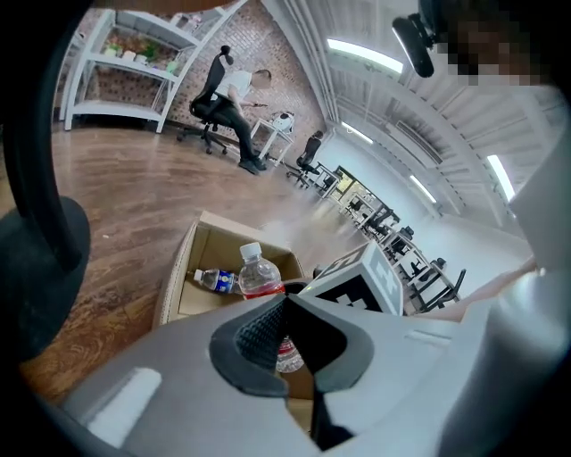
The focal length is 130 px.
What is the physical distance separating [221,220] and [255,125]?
2.926 metres

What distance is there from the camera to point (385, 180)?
165.04 inches

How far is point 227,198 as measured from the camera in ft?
2.708

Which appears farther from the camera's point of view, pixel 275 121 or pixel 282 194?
pixel 275 121

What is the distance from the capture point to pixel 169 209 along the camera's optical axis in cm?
48.0

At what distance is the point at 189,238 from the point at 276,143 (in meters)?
4.075

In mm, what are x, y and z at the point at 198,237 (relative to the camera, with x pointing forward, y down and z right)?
(294, 23, -207)

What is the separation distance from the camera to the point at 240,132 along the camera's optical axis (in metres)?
1.280

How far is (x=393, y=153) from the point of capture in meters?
3.752

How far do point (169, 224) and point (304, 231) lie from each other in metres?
0.967

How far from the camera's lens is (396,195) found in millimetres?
4130

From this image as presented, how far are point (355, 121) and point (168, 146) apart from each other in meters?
5.470

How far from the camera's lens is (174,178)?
642mm

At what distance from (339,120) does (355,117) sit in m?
0.608

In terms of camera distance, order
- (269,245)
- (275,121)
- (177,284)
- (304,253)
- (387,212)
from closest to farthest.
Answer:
(177,284) → (269,245) → (304,253) → (275,121) → (387,212)

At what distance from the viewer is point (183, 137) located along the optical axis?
1.122 meters

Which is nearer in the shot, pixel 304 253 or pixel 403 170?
pixel 304 253

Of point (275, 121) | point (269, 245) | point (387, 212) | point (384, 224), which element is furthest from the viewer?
point (384, 224)

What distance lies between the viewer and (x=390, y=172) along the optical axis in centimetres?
404.6

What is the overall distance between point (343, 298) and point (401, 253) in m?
4.688

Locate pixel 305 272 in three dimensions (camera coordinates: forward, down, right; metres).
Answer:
(0.732, 0.250, 0.121)

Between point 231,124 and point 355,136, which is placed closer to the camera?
point 231,124

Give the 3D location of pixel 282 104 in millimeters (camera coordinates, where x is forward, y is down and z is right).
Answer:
(2490, -2882, -40)
